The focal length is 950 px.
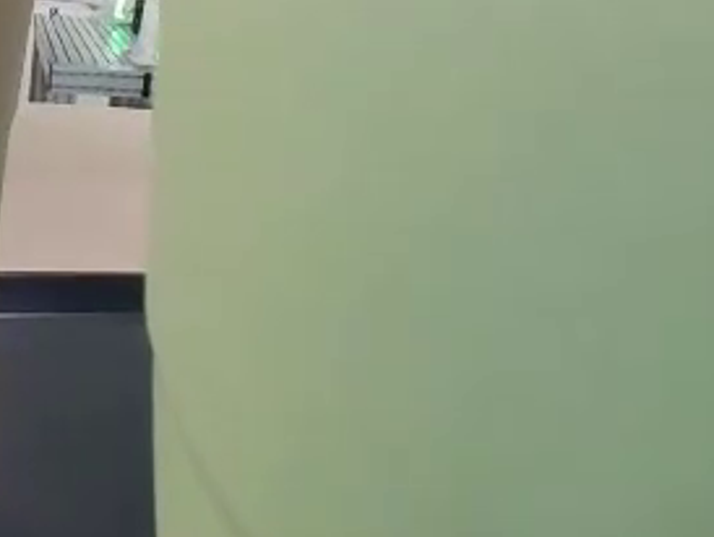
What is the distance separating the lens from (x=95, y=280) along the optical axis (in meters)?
0.370

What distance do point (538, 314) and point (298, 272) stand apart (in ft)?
0.047

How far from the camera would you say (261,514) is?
0.064m

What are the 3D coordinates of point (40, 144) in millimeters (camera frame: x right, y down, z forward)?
(-216, -84, 617)

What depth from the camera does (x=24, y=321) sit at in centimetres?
33.8

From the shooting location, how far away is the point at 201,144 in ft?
0.188

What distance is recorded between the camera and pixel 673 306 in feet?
0.174

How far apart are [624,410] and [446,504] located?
13 millimetres

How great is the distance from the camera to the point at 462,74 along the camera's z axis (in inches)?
1.92

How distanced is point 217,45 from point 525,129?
0.061 ft

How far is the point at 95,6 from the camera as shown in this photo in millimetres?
2214

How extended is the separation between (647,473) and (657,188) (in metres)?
0.019

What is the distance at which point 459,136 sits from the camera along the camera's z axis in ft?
0.164

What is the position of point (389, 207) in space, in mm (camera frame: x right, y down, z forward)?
(2, -3, 52)

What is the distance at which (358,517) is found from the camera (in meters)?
0.061

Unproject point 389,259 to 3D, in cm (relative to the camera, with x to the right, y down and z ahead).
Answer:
(0.2, -0.1, 5.4)
